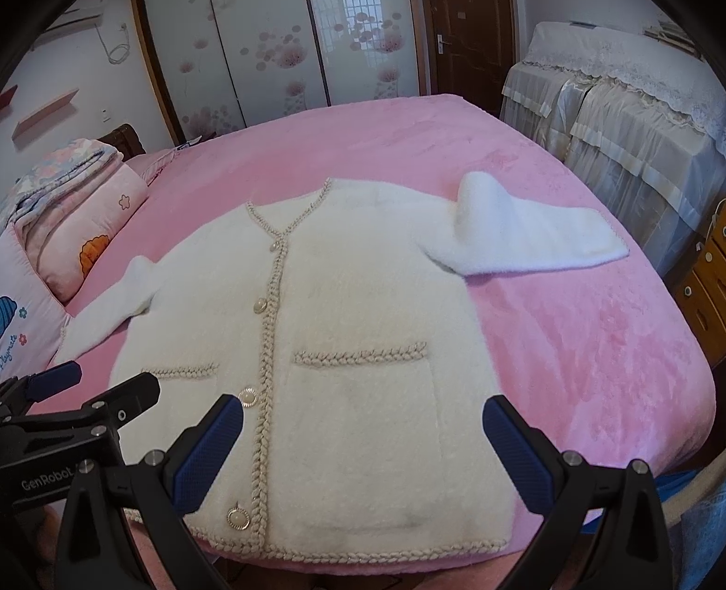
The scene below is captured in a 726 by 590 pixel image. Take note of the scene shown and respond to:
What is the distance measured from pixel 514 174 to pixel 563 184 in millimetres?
126

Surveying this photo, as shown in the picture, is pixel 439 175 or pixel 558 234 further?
pixel 439 175

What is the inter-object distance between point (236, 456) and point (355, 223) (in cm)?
37.8

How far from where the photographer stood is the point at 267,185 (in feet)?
2.15

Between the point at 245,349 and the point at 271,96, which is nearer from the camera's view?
the point at 245,349

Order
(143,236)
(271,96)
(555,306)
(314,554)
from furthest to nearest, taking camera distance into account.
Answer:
(271,96) → (143,236) → (555,306) → (314,554)

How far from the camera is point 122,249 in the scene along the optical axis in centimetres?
63.0

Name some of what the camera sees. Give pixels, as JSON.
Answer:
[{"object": "dark wooden door", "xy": [470, 44]}]

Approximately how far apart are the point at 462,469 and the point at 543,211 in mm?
458

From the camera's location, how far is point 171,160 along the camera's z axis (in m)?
1.27

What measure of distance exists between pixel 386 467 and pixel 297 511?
0.09 m

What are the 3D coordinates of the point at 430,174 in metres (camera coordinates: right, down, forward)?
(0.144, -0.260, 0.561)

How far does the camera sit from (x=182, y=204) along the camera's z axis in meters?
0.72

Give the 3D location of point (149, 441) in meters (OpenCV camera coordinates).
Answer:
(-0.266, 0.176, 0.242)

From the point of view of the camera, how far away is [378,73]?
162.4cm

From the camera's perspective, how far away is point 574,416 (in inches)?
8.52

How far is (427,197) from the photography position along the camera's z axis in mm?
488

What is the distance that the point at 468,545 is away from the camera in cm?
16.0
